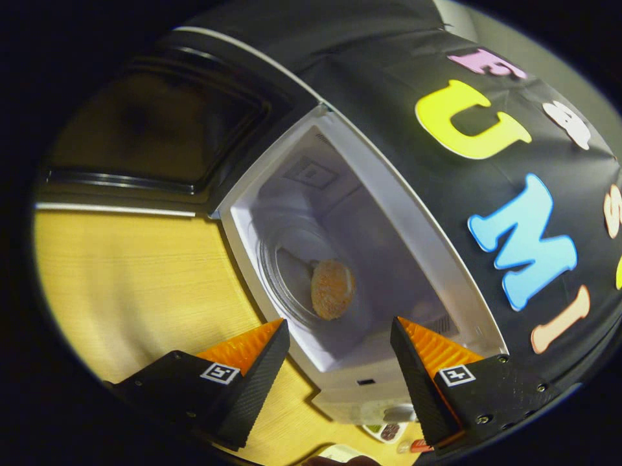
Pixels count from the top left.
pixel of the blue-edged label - blue-edged label not visible
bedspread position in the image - not visible
pixel of the microwave - (341,272)
